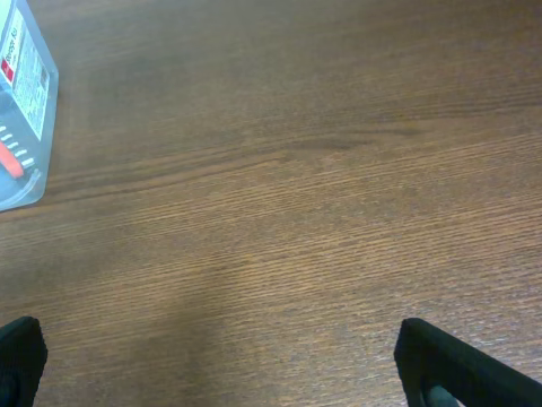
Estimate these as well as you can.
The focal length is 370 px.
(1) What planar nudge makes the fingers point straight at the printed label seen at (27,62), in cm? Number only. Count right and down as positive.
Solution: [-14.4, -5.3]
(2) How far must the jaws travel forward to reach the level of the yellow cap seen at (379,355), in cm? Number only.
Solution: Yellow cap not visible
